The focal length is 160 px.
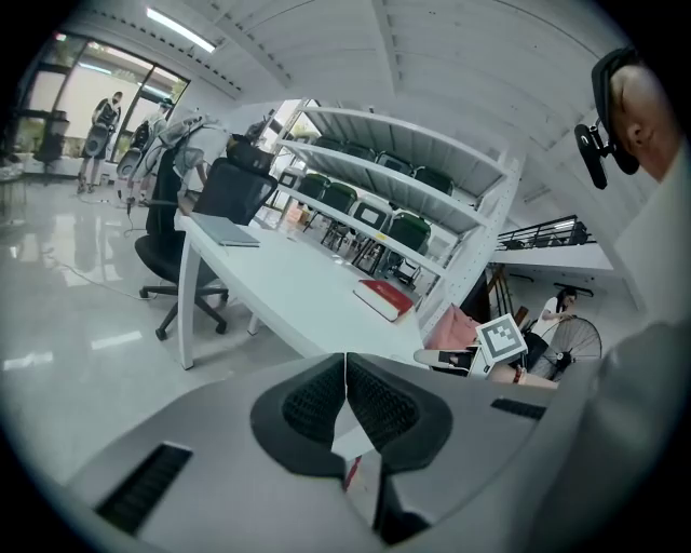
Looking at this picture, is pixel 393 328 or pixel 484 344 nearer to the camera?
pixel 484 344

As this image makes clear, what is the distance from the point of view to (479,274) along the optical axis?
9.292 ft

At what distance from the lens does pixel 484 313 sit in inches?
146.25

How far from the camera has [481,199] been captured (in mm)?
1256

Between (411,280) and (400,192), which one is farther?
(411,280)

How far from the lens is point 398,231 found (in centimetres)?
117.5

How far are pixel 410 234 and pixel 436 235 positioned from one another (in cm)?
687.5

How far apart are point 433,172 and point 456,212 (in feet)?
1.141

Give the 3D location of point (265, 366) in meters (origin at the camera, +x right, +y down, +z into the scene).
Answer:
(-0.537, 0.624, 0.935)

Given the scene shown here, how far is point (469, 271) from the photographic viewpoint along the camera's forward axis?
913 millimetres

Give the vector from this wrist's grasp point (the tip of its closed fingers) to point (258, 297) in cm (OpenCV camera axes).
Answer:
(-17.5, -0.6, 18.0)

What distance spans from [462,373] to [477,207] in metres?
1.761

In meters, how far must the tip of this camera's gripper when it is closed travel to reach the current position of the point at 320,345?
0.176

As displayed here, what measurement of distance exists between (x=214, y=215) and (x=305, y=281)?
952mm

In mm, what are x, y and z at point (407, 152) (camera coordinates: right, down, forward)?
(598, -1168, 1323)

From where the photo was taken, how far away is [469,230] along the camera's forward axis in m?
1.171

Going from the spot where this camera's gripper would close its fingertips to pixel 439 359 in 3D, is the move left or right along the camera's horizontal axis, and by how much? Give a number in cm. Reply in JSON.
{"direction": "right", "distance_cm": 16.3}

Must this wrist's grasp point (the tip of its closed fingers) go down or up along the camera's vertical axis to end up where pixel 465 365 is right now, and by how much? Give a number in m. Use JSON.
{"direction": "down", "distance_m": 0.101}

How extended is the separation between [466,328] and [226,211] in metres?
2.159

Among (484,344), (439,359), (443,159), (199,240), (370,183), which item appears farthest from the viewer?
(370,183)

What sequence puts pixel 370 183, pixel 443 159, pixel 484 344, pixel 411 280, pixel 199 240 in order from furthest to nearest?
1. pixel 411 280
2. pixel 370 183
3. pixel 443 159
4. pixel 199 240
5. pixel 484 344

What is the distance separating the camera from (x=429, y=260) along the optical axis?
1.010m

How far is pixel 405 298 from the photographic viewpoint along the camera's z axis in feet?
2.268

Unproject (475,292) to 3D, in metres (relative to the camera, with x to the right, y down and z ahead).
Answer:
(2.781, 0.414, 2.961)

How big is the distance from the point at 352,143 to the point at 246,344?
1.840 metres

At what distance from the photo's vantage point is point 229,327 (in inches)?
41.08

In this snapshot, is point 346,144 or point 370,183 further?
point 370,183
